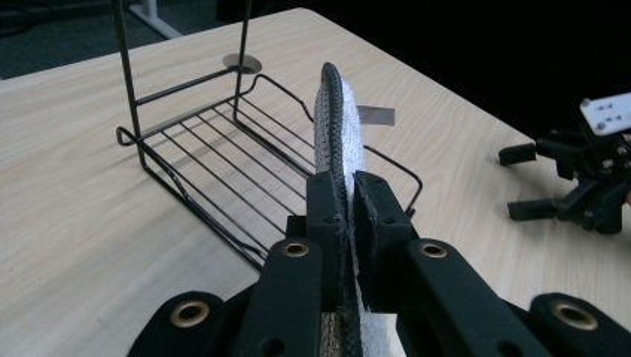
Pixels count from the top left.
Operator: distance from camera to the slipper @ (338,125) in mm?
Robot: 133 mm
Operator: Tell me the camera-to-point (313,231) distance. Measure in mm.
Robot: 78 mm
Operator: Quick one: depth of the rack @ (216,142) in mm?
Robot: 312 mm
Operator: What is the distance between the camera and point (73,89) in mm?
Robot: 306 mm
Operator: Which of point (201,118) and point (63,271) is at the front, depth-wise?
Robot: Point (63,271)
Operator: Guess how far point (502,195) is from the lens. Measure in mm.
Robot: 383 mm
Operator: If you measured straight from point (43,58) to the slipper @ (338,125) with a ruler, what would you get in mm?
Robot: 1641 mm
